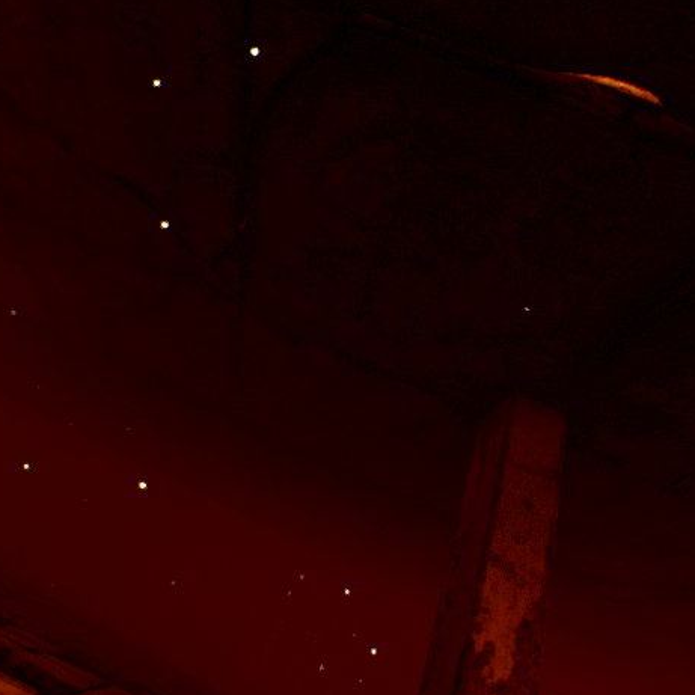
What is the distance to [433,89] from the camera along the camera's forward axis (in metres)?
2.11

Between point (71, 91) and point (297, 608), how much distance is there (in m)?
9.43

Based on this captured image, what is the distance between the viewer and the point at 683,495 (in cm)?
393

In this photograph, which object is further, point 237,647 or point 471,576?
point 237,647

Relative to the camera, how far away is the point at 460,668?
8.83 feet

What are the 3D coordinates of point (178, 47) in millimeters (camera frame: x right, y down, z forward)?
(-867, -1543, 2287)

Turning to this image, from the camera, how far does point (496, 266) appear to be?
284cm

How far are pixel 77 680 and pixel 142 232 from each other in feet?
10.7

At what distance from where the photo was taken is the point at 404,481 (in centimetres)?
574

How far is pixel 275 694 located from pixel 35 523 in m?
5.41

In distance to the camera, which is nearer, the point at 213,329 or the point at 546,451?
the point at 546,451

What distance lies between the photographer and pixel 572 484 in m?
4.47

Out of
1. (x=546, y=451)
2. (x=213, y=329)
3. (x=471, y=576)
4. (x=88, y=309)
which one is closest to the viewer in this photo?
(x=471, y=576)

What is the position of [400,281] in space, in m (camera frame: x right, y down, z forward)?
(0.34, -0.45, 3.18)

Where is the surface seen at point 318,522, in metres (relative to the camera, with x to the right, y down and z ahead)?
(-0.52, 2.89, 8.41)

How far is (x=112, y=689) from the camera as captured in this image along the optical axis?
3.84 meters

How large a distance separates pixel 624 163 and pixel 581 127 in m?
0.26

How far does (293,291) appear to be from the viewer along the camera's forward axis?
12.3 ft

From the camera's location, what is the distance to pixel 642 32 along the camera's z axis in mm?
1633

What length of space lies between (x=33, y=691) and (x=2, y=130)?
11.8ft

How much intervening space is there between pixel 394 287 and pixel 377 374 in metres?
1.11

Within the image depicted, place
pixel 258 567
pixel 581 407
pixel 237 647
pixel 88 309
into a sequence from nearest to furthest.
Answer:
pixel 581 407 → pixel 88 309 → pixel 237 647 → pixel 258 567

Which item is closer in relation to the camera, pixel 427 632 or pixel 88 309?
pixel 88 309
